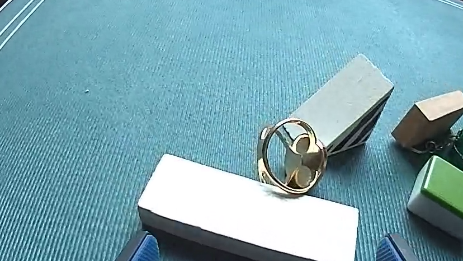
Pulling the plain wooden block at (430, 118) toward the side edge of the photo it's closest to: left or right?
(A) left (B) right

B

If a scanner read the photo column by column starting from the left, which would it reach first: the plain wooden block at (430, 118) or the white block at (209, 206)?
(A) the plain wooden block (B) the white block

B

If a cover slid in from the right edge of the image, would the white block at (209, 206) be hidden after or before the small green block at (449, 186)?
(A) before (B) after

B

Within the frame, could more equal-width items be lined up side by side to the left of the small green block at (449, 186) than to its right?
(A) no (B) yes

B

